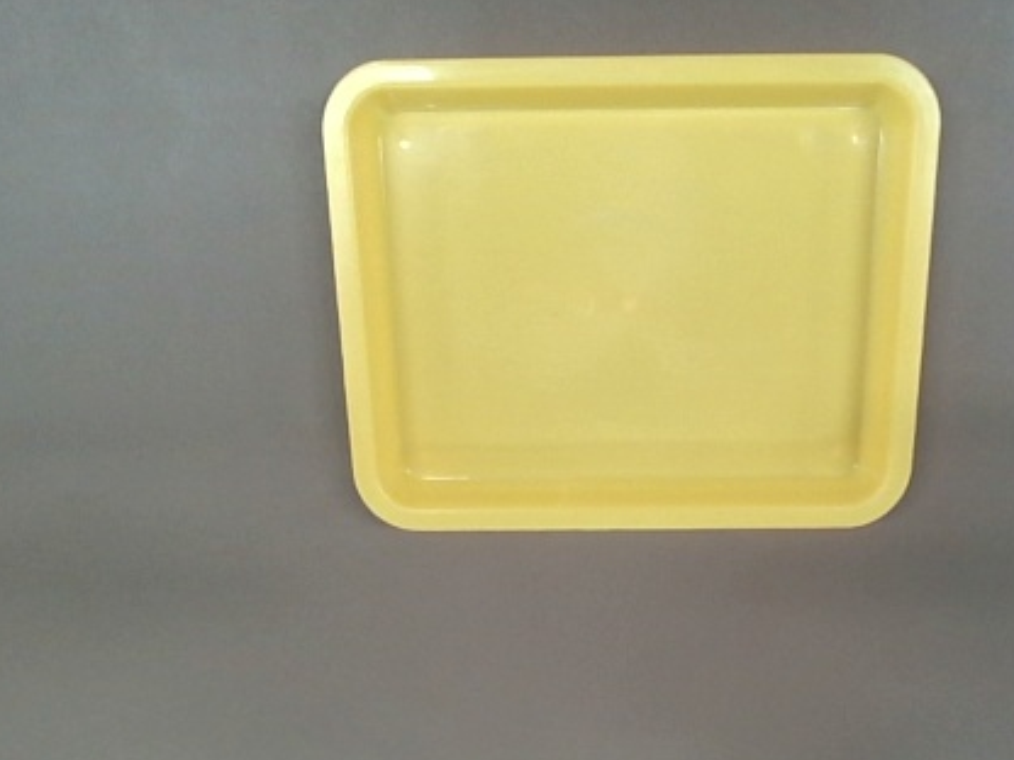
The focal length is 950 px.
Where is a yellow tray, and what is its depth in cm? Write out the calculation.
Position in the image: (632, 278)
Edge pixels: (340, 292), (925, 292)
Apparent span = 925 - 340 = 585 px
Real span ~ 33.1 cm
Distance = focal length * real span / apparent span = 950 * 33.1 / 585 = 53.8 cm
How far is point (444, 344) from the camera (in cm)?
56.9
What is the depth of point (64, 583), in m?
0.619
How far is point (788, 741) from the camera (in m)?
0.642
